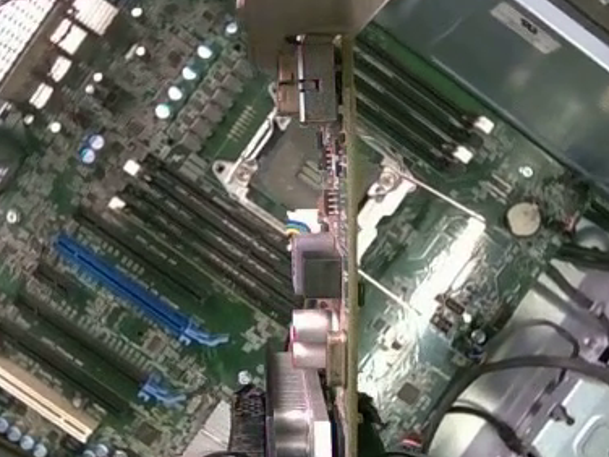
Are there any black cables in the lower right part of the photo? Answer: Yes, there are black cables in the lower right.
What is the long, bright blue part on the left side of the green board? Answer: An expansion card slot
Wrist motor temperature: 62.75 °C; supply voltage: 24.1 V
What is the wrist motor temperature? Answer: 62.75 °C
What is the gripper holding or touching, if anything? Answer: It seems to be holding a circuit board, seen edge-on in the middle of the view.
Find which of the spot at (x=444, y=289) and the spot at (x=327, y=378) lies farther from the camera. Answer: the spot at (x=444, y=289)
